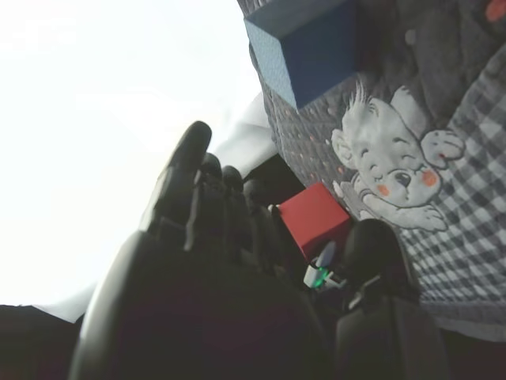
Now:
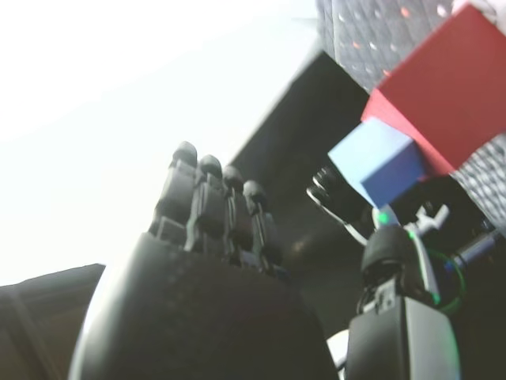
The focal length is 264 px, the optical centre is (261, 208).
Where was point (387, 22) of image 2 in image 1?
[305, 142]
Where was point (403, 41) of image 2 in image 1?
[315, 156]
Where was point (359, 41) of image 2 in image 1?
[294, 151]
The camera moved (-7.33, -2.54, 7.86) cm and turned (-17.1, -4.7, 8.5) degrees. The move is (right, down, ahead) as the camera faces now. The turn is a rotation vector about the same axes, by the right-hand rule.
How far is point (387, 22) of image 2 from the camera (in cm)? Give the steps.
Same point in image 1: (305, 142)
Lens distortion: too large to triangulate
Depth ≈ 32.0 cm
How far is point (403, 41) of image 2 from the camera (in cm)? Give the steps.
Same point in image 1: (315, 156)
Lens distortion: too large to triangulate
Depth ≈ 32.2 cm
